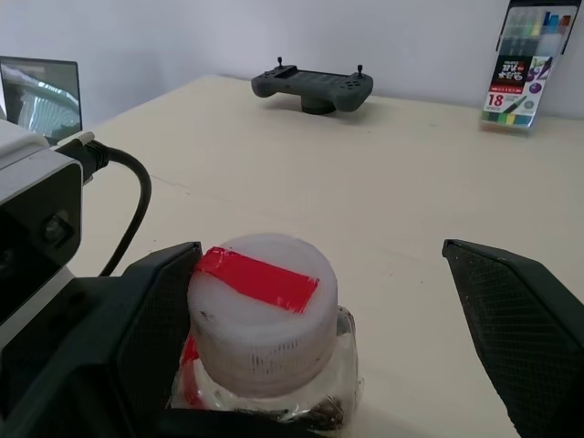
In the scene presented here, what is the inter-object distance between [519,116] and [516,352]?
52.6 cm

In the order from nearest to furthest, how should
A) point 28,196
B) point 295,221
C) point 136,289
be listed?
point 136,289
point 28,196
point 295,221

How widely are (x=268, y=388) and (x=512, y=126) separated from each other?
1.790ft

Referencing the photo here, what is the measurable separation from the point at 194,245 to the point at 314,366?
43 mm

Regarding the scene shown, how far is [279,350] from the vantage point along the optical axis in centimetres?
7.7

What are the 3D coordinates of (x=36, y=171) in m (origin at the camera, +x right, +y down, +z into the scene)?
(-0.067, -0.013, 0.094)

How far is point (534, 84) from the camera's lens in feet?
1.562

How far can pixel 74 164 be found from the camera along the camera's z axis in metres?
0.103

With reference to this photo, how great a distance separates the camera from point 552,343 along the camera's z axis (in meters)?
0.062

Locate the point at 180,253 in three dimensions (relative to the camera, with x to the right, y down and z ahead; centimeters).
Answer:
(-2.6, 0.9, 8.8)

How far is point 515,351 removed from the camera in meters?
0.071

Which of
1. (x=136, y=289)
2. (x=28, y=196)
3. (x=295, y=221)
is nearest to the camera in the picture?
(x=136, y=289)

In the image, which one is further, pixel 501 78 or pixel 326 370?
pixel 501 78

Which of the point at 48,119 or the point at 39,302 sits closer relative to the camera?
the point at 39,302

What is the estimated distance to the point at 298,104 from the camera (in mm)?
665

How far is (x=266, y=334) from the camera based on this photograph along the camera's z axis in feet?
0.251

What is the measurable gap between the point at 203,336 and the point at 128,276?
2.2 centimetres

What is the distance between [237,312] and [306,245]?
0.027m

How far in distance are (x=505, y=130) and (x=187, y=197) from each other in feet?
1.506

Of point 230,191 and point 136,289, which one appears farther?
point 230,191

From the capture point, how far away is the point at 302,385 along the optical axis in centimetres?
8.8

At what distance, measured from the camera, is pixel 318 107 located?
609 mm

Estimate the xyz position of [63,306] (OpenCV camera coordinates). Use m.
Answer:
(-0.075, 0.029, 0.118)
